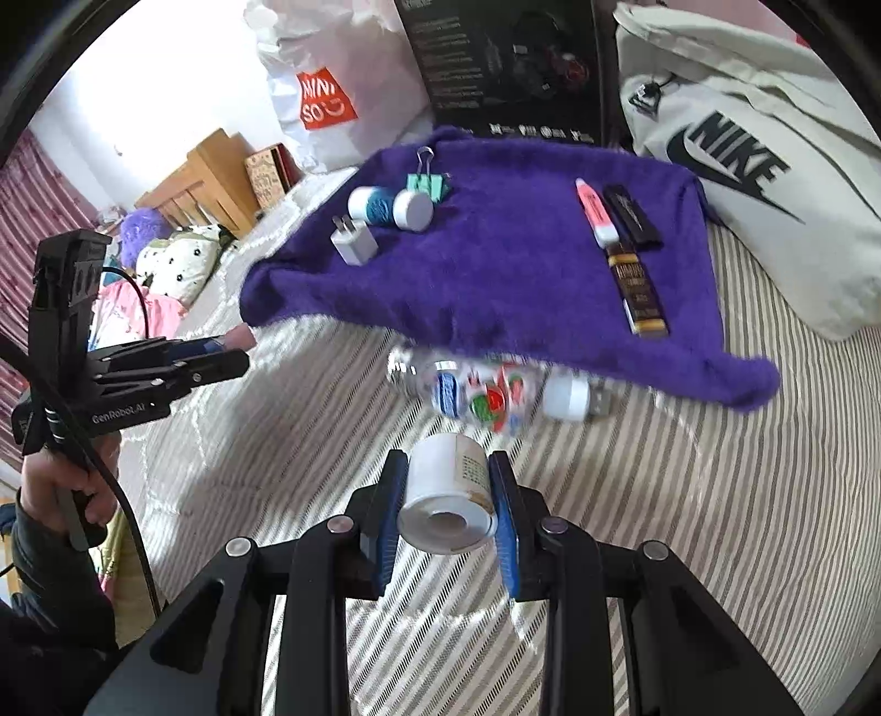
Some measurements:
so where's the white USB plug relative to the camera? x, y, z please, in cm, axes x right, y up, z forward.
(6.1, -1.1, 15.7)
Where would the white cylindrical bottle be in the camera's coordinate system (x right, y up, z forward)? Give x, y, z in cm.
(0.1, -3.2, 8.7)
